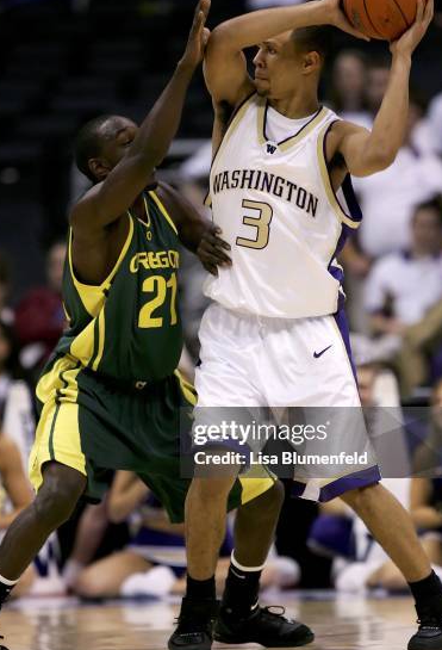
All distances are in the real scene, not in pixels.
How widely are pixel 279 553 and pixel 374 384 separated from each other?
1090 millimetres

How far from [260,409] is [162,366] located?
519 millimetres

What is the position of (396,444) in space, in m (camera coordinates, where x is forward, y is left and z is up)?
(14.55, -0.91, -0.62)

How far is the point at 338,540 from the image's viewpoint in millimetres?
15007

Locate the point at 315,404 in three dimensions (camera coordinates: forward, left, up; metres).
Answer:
(9.89, -0.33, -0.28)

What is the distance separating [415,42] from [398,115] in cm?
30

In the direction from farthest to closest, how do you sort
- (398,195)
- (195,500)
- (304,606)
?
(398,195) > (304,606) > (195,500)

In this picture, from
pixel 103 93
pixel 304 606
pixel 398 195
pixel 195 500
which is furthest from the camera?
pixel 103 93

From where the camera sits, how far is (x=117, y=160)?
10.2m

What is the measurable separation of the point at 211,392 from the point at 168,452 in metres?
0.51

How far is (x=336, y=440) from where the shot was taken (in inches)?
387

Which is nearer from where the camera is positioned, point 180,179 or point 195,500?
point 195,500

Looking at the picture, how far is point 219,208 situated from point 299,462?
1.00m

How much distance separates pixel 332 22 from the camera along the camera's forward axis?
955cm

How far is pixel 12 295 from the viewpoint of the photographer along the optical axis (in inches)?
879

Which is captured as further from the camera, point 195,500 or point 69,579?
point 69,579

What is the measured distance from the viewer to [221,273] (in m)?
10.2

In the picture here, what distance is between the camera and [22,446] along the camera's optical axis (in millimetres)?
15349

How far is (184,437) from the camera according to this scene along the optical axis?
1033 centimetres

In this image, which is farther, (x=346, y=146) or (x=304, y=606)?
(x=304, y=606)

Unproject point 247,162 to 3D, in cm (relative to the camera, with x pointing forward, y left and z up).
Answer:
(1013, -9, 58)

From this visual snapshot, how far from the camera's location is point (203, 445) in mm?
9735

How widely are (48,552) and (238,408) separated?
5247mm
